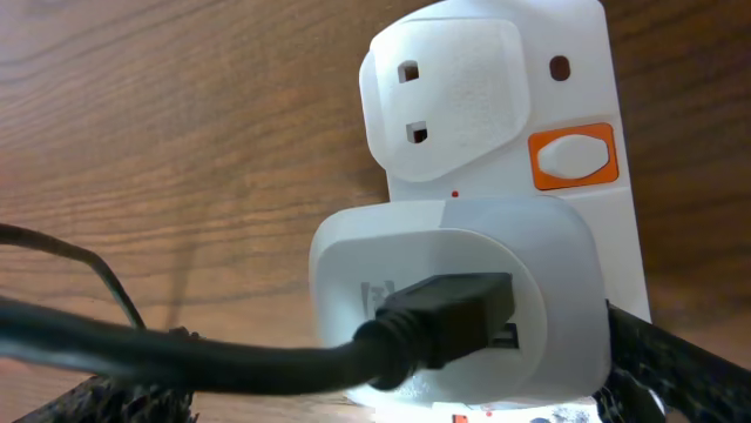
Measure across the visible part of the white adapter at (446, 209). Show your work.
True size ≈ 8.2 cm
Opposite edges: (321, 227), (630, 183)
Size in pixels = √((630 - 321)² + (227 - 183)²) = 312 px
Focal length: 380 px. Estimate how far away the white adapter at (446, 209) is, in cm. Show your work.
Distance = focal length × true size / size in pixels = 380 × 8.2 / 312 = 10.0 cm
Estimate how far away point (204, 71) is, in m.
0.19
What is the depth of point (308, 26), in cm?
16.2
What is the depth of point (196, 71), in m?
0.19
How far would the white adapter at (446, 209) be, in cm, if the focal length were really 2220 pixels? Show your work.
Distance = focal length × true size / size in pixels = 2220 × 8.2 / 312 = 58.3 cm
